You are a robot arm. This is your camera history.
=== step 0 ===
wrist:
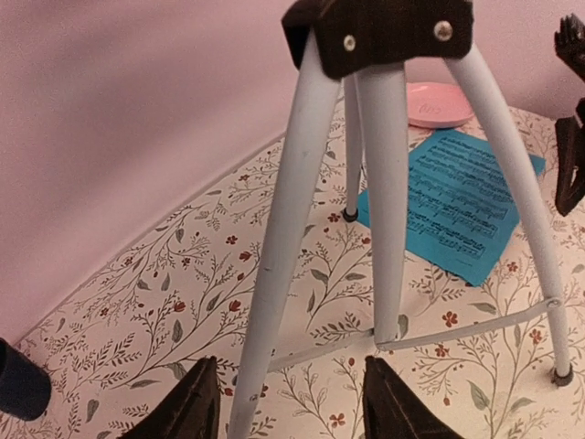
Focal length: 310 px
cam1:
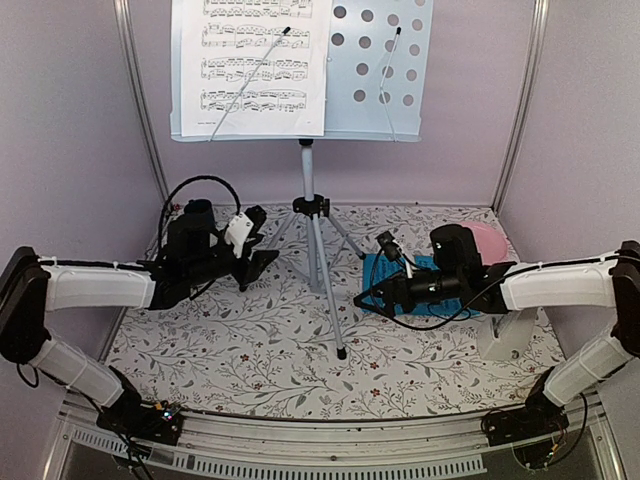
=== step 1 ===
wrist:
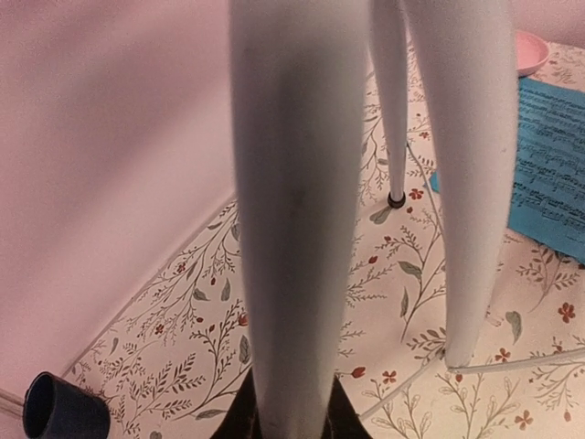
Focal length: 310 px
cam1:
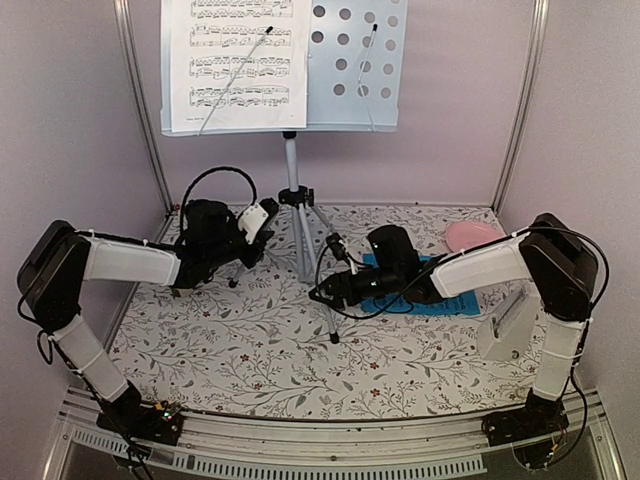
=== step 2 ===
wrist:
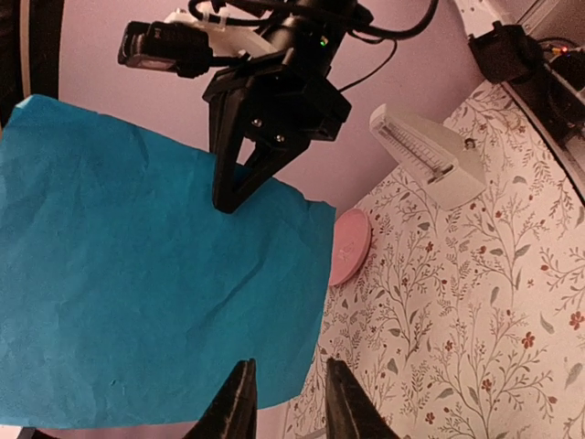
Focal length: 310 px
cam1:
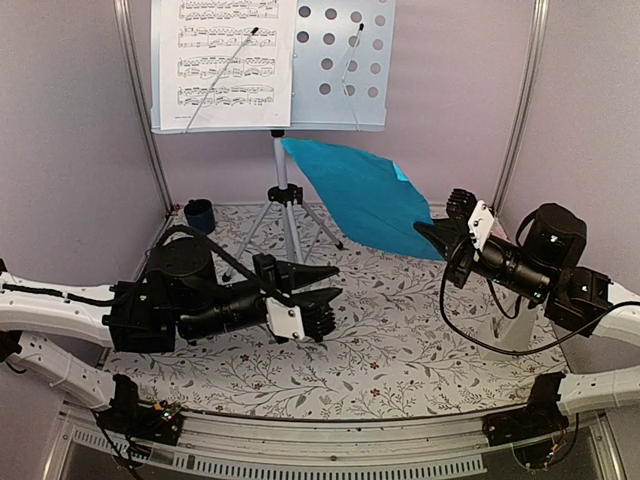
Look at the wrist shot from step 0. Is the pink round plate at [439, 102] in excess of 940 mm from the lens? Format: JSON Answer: {"value": false}
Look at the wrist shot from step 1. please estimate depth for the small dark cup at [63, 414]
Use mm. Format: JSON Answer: {"value_mm": 226}
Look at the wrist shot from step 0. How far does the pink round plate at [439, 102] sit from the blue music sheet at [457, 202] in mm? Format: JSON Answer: {"value_mm": 317}
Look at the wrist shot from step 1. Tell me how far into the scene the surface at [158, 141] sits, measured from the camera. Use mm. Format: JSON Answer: {"value_mm": 390}
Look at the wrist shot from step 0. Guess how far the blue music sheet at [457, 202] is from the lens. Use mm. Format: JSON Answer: {"value_mm": 380}
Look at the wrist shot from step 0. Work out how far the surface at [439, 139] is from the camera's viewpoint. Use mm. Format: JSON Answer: {"value_mm": 496}
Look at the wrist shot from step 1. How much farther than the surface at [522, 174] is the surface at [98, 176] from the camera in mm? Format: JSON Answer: {"value_mm": 80}
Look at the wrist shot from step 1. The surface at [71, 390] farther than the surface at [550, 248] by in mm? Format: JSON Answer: {"value_mm": 47}
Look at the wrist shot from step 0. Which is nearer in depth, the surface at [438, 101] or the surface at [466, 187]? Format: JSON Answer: {"value": "surface at [466, 187]"}
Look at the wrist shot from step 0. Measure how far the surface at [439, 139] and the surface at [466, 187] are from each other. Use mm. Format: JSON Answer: {"value_mm": 138}
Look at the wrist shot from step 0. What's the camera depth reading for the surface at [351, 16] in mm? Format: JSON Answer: {"value_mm": 75}
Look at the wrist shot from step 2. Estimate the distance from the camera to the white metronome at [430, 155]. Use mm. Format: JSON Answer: {"value_mm": 430}
